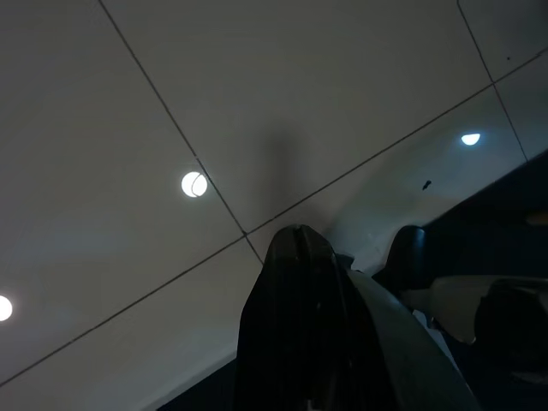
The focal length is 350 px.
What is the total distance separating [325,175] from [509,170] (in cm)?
40.7

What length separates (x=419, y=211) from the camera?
71.0cm

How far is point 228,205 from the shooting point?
656 mm

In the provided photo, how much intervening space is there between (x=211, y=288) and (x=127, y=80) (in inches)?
16.03

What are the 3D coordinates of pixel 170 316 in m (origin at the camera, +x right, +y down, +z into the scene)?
(-0.201, 0.211, 0.658)

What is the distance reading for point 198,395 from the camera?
0.679 meters

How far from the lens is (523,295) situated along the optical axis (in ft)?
1.311

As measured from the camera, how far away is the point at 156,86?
615 mm

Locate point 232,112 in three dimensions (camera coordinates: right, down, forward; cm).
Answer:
(-8.1, -16.9, 63.9)

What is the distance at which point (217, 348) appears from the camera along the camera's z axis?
67.6cm

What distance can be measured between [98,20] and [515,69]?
0.818 metres

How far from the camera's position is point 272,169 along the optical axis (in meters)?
0.660

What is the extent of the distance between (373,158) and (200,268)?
396mm

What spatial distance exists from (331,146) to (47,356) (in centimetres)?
65.3

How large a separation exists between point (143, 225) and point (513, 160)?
766mm

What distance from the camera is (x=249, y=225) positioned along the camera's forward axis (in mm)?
665

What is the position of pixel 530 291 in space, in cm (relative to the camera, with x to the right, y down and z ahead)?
(29.0, 10.0, 39.7)

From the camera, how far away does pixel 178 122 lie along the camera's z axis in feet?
2.058
